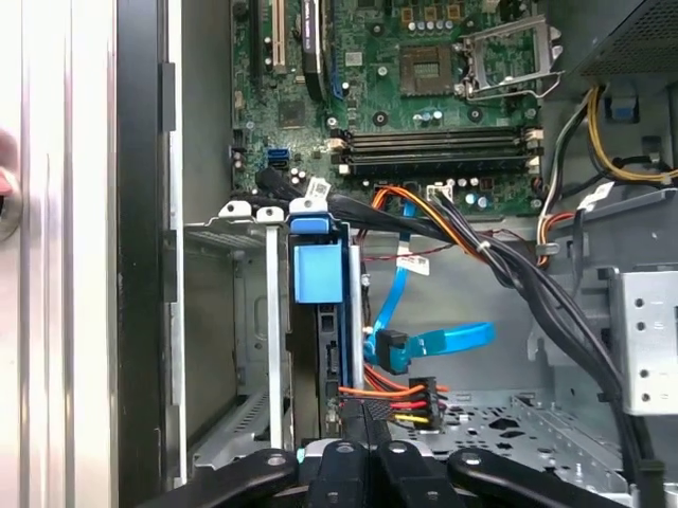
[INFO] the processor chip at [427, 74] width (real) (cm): 4.0
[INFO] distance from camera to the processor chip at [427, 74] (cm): 33.4
